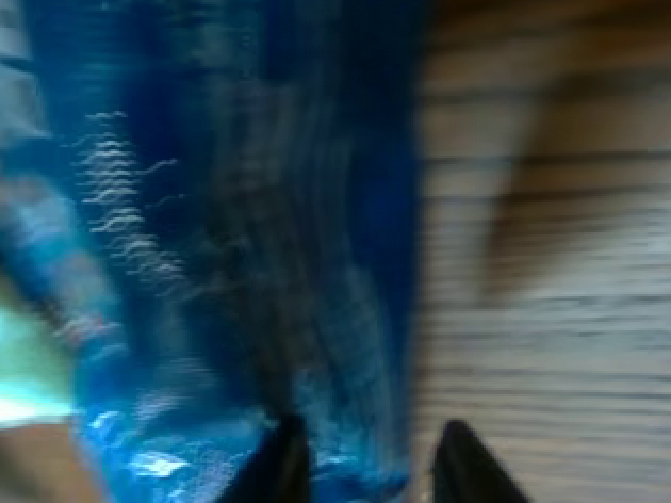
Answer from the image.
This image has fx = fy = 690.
sensor-to-point (299, 254) distance (cm): 9
range to point (305, 60) (cm): 8
front-most of point (499, 327), point (339, 205): point (339, 205)
